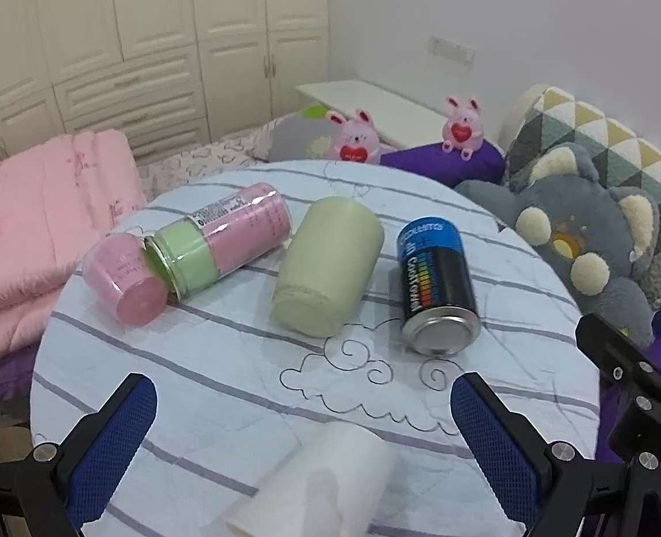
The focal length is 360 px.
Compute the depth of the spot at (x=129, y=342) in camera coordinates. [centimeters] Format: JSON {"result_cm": 27.1}
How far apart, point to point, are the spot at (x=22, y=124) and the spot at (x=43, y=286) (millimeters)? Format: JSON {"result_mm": 1344}
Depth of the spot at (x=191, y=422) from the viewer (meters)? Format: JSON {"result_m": 0.226}
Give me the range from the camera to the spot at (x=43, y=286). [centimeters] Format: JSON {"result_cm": 57.9}
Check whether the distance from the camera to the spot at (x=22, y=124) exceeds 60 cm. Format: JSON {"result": true}
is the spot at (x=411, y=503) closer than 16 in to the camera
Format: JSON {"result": true}
